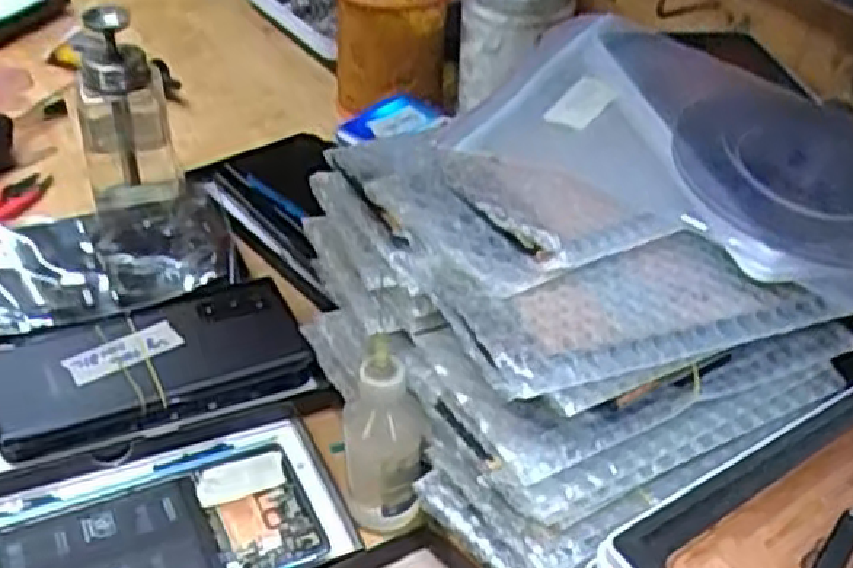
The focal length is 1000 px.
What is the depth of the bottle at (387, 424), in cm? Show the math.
Endpoints: (382, 337), (382, 535)
Real span ~ 9.0 cm
Span in the image = 535 - 337 = 198 px
Depth = focal length * real span / span in the image = 1000 * 9.0 / 198 = 45.5 cm
